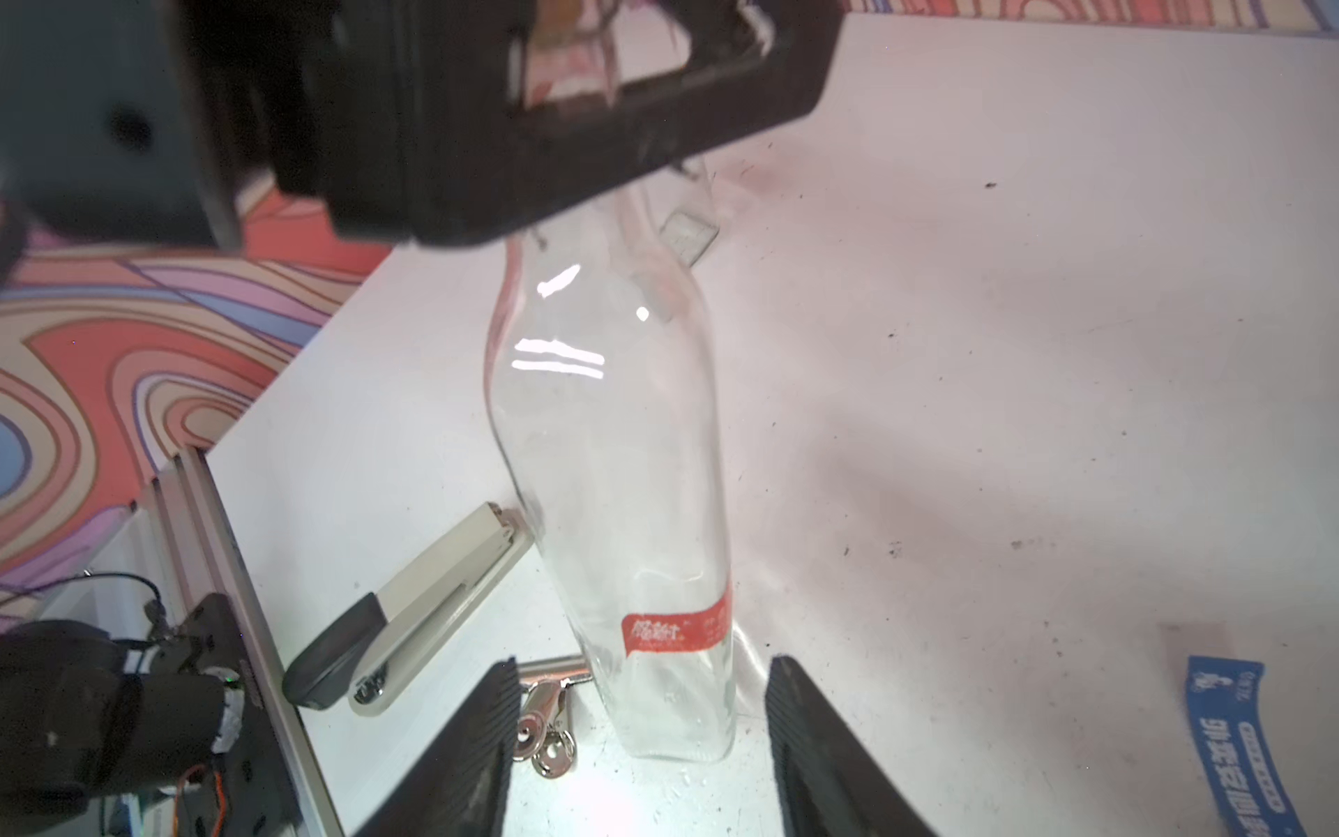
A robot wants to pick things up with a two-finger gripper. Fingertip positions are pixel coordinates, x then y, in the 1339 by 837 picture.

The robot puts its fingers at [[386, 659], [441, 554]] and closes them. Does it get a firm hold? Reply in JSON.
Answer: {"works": false, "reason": "too_narrow"}

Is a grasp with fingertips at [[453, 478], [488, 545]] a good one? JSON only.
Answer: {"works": false, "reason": "finger_hits_object"}

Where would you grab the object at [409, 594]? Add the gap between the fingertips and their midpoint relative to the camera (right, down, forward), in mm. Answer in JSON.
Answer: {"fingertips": [[413, 681], [422, 539]], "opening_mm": 81, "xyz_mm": [-144, 111, 297]}

